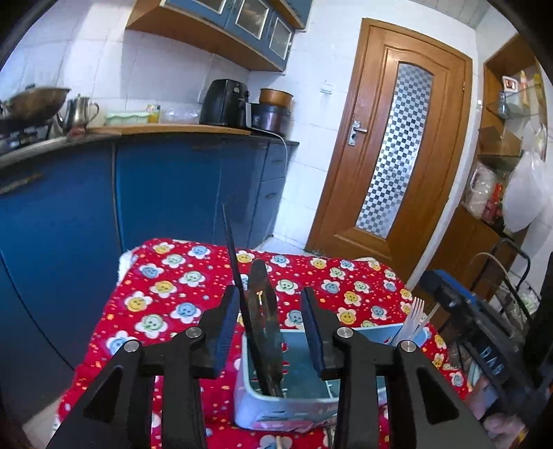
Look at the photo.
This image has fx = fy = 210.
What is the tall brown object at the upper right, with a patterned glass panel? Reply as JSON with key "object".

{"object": "door"}

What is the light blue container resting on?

a red flowered tablecloth

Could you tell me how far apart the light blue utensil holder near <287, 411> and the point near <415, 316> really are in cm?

16.2 cm

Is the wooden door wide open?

No, the wooden door is shut.

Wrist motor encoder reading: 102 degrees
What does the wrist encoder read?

102 degrees

